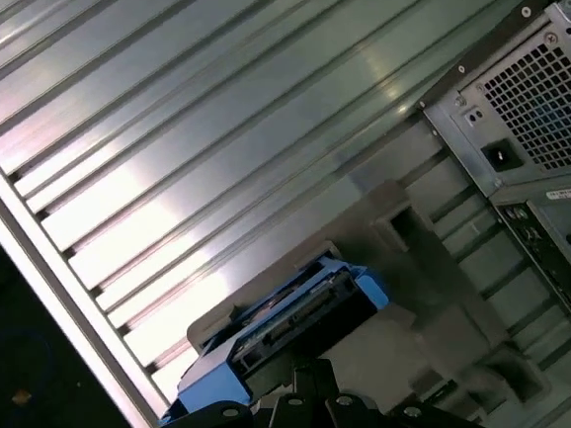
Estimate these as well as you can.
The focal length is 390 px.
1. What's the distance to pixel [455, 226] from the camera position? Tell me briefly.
From where the picture was taken, pixel [455, 226] is about 13.2 inches away.
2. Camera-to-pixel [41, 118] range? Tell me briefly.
Pixel [41, 118] has a depth from the camera of 13.1 inches.
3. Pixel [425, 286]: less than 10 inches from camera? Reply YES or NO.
NO.
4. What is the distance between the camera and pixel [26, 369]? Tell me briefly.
The distance between the lens and pixel [26, 369] is 43.7 inches.
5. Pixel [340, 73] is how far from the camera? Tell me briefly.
The range from the camera to pixel [340, 73] is 13.4 inches.
